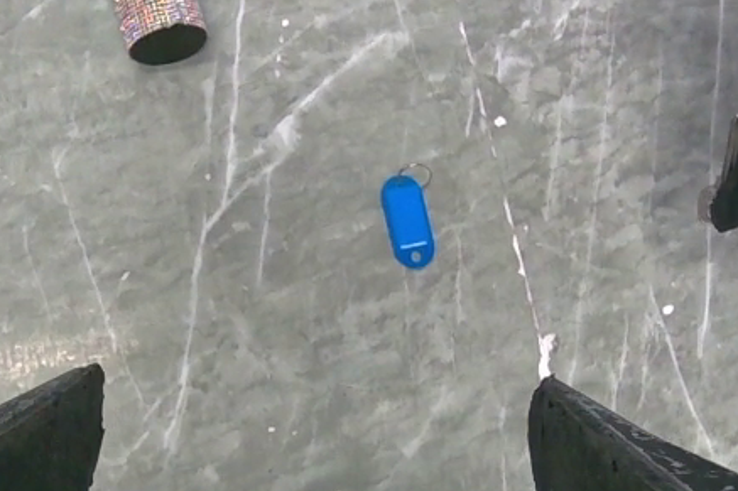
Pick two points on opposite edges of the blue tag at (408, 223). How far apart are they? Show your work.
Actual size ~ 4.9 cm
Opposite edges: (398, 176), (418, 268)
Size in pixels = sqrt((418 - 398)**2 + (268 - 176)**2) = 94 px
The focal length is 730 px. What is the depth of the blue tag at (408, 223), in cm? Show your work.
Depth = focal length * actual size / size in pixels = 730 * 4.9 / 94 = 38.1 cm
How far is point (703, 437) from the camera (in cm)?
40.4
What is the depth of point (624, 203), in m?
0.417
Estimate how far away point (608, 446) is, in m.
0.104
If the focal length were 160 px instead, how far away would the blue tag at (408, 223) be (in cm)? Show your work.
Depth = focal length * actual size / size in pixels = 160 * 4.9 / 94 = 8.3 cm
